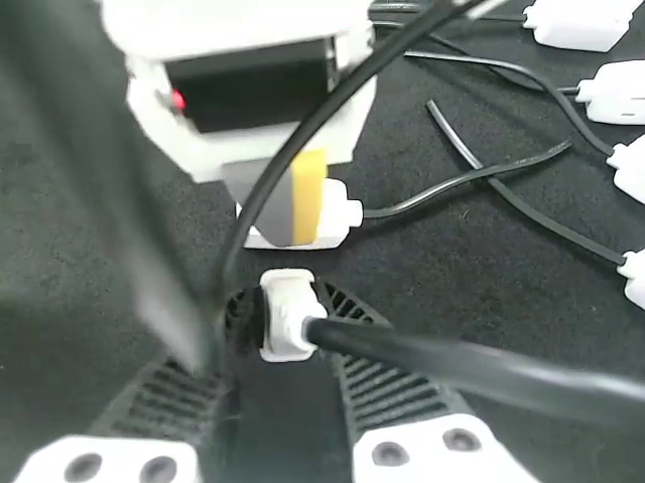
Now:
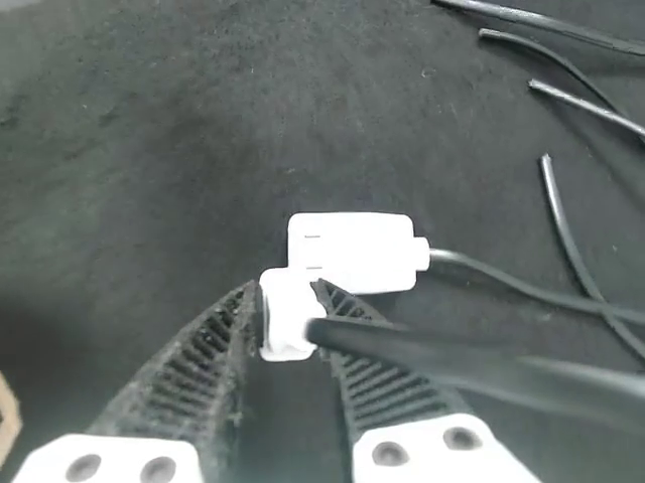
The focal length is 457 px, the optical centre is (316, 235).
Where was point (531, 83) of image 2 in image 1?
[406, 53]
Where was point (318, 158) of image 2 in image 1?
hidden
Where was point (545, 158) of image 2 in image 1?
[431, 103]
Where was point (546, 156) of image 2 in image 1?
[431, 101]
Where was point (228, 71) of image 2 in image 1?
hidden
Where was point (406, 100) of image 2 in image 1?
hidden
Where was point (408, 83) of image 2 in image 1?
hidden
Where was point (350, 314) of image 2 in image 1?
on the gripper
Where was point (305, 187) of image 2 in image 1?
hidden
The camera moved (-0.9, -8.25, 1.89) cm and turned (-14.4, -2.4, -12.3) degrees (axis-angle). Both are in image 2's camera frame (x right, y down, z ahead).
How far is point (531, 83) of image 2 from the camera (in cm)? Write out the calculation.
In image 1: (406, 53)
Lens distortion: small
Without the rotation = (406, 53) rotated by (14.4, 2.4, 12.3) degrees = (497, -70)
Disparity in y = -70 - 83 = -153 px
Pixels from centre = -70 - 235 = -305 px
Depth = (focal length * move down - pixels from centre * move ahead) / disparity = (457 * (-8.25) - (-305) * 1.89) / (-153) = (-3770.25 - (-576.45)) / (-153) = -3193.8 / (-153) = 20.9 cm
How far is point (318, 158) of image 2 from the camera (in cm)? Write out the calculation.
In image 1: hidden, so can't triangulate
Depth by eye ~ 19.5 cm
